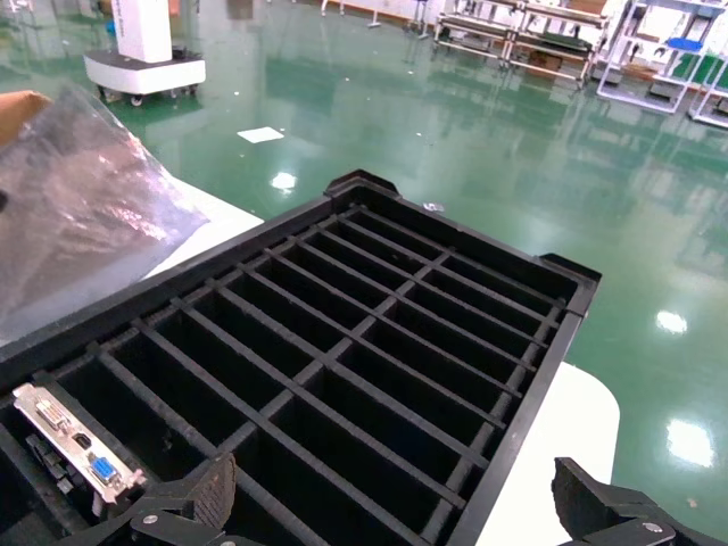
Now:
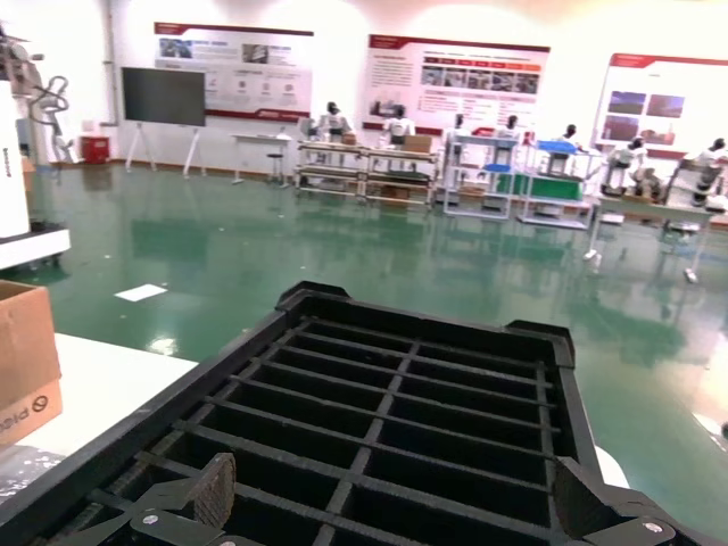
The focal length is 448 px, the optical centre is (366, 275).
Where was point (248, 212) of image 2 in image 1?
[379, 62]
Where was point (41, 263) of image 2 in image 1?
[180, 91]
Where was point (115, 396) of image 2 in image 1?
[195, 238]
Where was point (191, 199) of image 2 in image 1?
[325, 40]
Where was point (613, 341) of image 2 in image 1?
out of view
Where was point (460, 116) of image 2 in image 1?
out of view
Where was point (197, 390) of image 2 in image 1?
[232, 256]
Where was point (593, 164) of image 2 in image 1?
out of view
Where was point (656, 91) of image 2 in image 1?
out of view
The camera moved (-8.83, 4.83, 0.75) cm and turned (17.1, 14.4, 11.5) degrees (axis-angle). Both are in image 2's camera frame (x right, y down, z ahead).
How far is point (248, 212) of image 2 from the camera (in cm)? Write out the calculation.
Match in image 1: (379, 62)
Lens distortion: small
With the camera's turn undone = (379, 62) rotated by (-17.1, -14.4, -11.5) degrees = (241, 217)
Shift in x = 241 - 248 = -7 px, too small to triangulate
Depth ≈ 515.1 cm
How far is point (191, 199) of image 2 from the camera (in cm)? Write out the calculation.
Match in image 1: (325, 40)
Lens distortion: small
With the camera's turn undone = (325, 40) rotated by (-17.1, -14.4, -11.5) degrees = (184, 205)
Shift in x = 184 - 191 = -7 px, too small to triangulate
Depth ≈ 545.0 cm
